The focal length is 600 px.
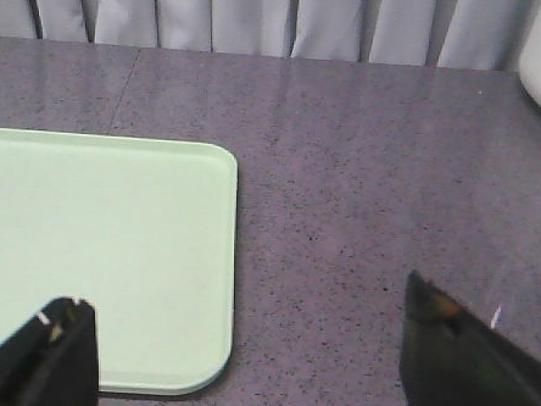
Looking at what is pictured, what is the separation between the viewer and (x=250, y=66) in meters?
0.738

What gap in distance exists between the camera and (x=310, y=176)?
0.553 meters

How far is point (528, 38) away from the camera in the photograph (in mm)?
707

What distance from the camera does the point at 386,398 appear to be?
1.212ft

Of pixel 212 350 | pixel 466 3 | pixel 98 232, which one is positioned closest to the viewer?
pixel 212 350

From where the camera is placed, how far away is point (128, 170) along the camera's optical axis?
524mm

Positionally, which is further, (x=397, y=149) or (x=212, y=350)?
(x=397, y=149)

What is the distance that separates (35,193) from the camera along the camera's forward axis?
481mm

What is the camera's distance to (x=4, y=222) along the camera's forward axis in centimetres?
44.7

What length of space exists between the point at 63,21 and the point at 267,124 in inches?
12.46

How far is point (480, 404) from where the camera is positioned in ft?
0.284

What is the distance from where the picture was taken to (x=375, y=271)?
0.458 m

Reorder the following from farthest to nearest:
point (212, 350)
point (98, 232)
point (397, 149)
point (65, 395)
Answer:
point (397, 149), point (98, 232), point (212, 350), point (65, 395)

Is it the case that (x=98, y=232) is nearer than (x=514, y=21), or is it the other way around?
(x=98, y=232)

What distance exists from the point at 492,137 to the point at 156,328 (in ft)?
1.407

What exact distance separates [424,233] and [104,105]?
34.9cm

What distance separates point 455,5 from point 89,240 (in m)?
0.536

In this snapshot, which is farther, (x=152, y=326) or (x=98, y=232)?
(x=98, y=232)

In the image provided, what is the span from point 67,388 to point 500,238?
46.3 centimetres

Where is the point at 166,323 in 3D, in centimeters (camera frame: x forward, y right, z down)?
(39.1, -6.8, 7.8)

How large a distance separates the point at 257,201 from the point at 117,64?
0.309 meters

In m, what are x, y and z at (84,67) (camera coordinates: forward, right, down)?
(0.692, -0.219, -0.160)

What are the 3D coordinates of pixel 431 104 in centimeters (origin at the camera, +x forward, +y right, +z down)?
(69.7, 18.4, -11.3)
